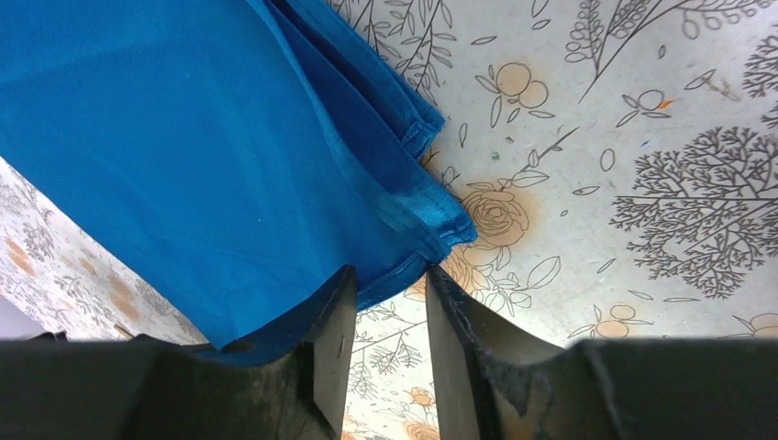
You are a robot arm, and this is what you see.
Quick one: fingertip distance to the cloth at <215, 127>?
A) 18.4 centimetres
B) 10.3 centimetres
B
